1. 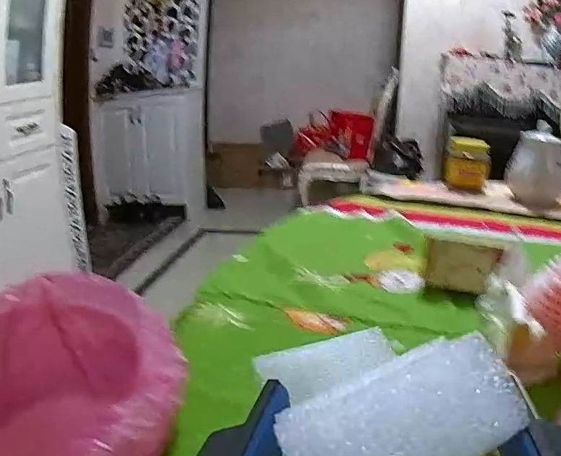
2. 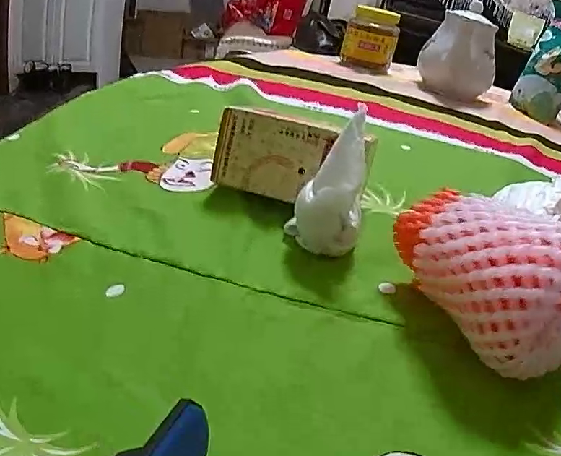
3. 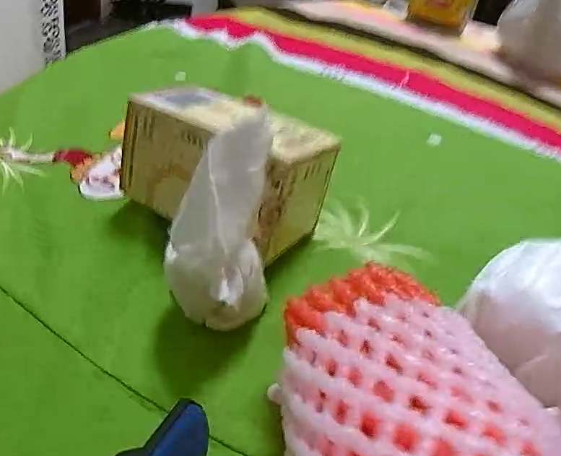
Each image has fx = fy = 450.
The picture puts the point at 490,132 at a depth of 34.7 cm.
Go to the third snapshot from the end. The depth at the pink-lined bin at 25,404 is 36.6 cm.
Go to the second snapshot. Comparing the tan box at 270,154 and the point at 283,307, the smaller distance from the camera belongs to the point at 283,307.
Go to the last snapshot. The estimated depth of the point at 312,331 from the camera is 12.4 cm.
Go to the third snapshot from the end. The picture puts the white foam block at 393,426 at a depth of 9.1 cm.
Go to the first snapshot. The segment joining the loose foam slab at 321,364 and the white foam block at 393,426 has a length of 5.3 cm.
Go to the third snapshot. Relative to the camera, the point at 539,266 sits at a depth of 14.9 cm.
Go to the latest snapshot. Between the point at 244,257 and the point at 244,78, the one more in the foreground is the point at 244,257.
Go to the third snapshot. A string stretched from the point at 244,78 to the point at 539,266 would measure 29.2 cm.
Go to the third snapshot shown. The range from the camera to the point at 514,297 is 14.5 cm.
